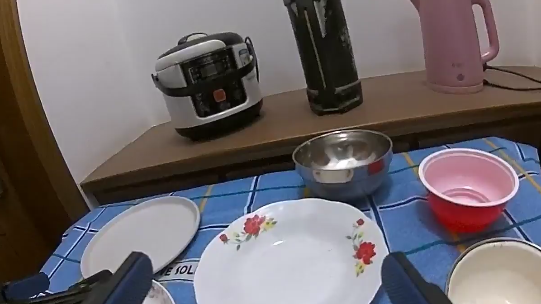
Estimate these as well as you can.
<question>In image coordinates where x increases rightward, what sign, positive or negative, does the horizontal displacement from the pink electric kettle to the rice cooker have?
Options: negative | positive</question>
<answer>negative</answer>
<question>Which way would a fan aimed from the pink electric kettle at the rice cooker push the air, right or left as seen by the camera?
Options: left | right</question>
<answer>left</answer>
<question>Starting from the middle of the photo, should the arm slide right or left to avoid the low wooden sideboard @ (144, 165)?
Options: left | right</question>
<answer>right</answer>
